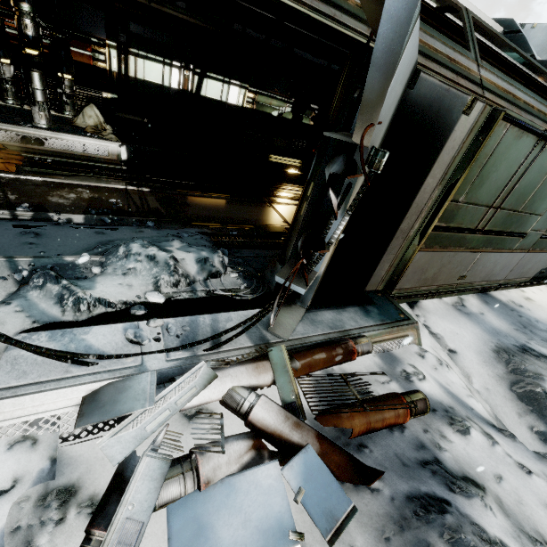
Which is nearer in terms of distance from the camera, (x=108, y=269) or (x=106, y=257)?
(x=108, y=269)

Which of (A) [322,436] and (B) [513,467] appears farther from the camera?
(B) [513,467]

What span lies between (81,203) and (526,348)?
321 inches

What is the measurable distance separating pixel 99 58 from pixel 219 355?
30.8 feet

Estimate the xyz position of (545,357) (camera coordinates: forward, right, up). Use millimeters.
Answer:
(4489, 4283, -1332)

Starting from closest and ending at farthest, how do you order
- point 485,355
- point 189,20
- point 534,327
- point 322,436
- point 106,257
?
point 322,436, point 106,257, point 485,355, point 534,327, point 189,20

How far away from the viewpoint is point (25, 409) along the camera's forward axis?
2.00 meters

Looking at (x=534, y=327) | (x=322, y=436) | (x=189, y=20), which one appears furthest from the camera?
(x=189, y=20)

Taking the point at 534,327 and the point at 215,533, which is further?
the point at 534,327

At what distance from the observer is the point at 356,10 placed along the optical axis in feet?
7.99

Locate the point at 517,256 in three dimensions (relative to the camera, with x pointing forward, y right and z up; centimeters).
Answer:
(583, 496, 34)

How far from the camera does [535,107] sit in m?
4.19

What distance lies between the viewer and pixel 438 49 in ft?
9.95

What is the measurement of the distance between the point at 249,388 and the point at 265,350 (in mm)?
392

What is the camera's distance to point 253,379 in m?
2.64

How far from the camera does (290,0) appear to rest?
6.78ft

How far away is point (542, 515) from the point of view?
231 centimetres

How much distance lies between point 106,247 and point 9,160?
3948 millimetres

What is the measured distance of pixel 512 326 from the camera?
5364 mm

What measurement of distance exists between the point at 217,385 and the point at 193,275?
154cm

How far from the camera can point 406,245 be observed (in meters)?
4.23

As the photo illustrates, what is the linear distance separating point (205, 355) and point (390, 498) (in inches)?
75.5

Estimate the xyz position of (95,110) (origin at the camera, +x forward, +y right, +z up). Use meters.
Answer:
(7.72, -4.80, 4.37)
